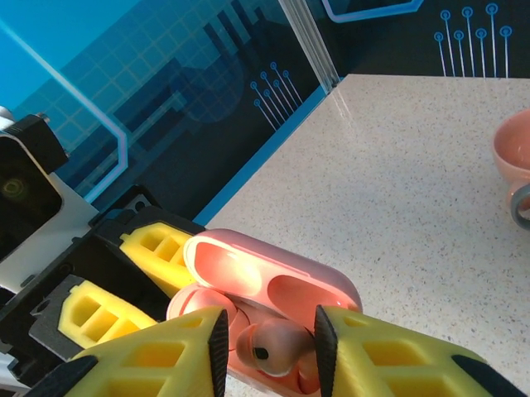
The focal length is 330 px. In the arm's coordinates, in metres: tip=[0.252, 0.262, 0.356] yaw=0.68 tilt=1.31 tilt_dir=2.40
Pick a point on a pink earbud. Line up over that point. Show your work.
Pink earbud: at (277, 345)
Spot straight below the gripper: (273, 323)
Offset right in the image ~ 0.001 m
Offset up in the image ~ -0.006 m
Image right, in the arm's axes = (cos(yaw), sin(yaw)) = (cos(0.68), sin(0.68)) = (0.778, 0.629)
Image up, in the arm's axes = (-sin(yaw), cos(yaw)) = (-0.629, 0.778)
Move = offset right * image right + offset up * image up = 0.001 * (0.778, 0.629) + (-0.006) * (-0.629, 0.778) = (0.005, -0.004) m
Target = tip + move = (0.252, 0.262) + (0.005, -0.004) = (0.257, 0.258) m
Length of the move = sqrt(0.005**2 + (-0.004)**2) = 0.006 m
Lined up before moving (within 0.02 m)? 0.006 < 0.02, so yes
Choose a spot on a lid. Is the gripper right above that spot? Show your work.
Lid: at (227, 260)
Spot straight below the gripper: (273, 323)
Offset right in the image ~ -0.010 m
Offset up in the image ~ 0.020 m
Image right, in the arm's axes = (cos(yaw), sin(yaw)) = (cos(0.68), sin(0.68)) = (0.778, 0.629)
Image up, in the arm's axes = (-sin(yaw), cos(yaw)) = (-0.629, 0.778)
Move = offset right * image right + offset up * image up = -0.010 * (0.778, 0.629) + 0.020 * (-0.629, 0.778) = (-0.020, 0.009) m
Target = tip + move = (0.252, 0.262) + (-0.020, 0.009) = (0.232, 0.271) m
Length of the move = sqrt((-0.020)**2 + 0.009**2) = 0.022 m
Lined up (within 0.02 m)? 0.022 >= 0.02, so no
